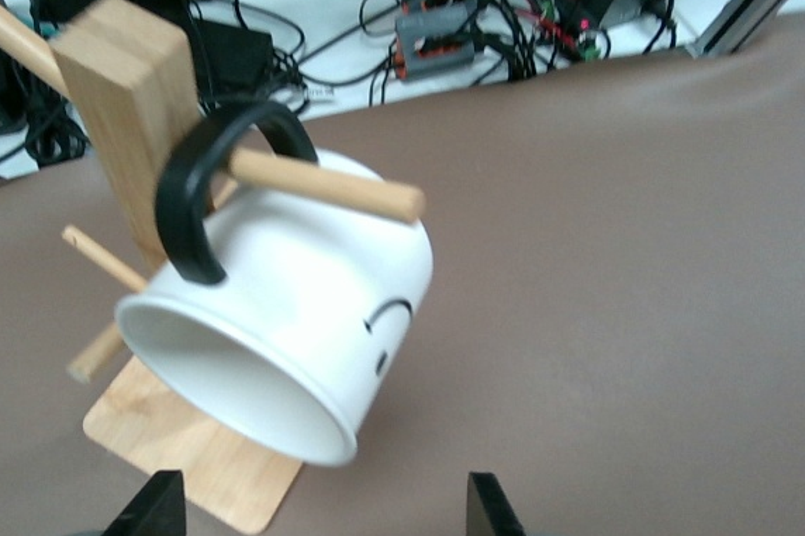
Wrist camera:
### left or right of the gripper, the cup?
Pretty sure it's left.

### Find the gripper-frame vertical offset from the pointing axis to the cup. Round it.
Go 6 cm up.

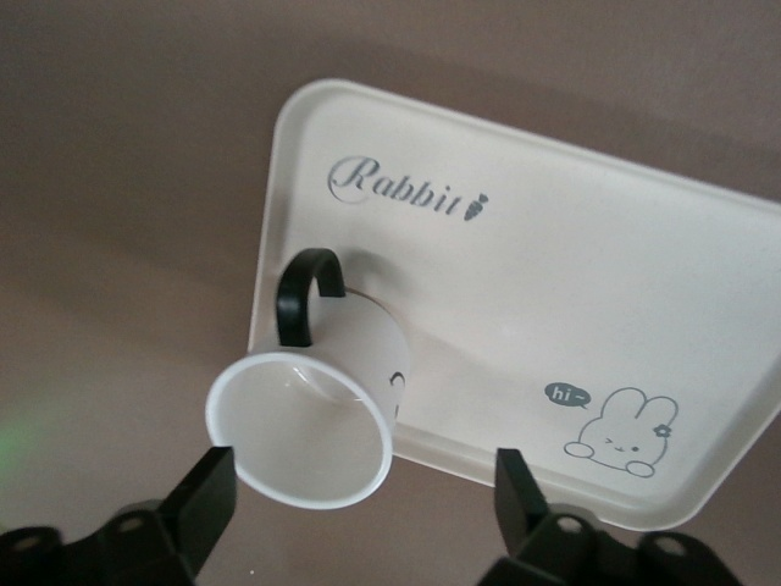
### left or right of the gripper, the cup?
Pretty sure it's left.

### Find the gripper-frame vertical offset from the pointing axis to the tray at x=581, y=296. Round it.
Go 5 cm up.

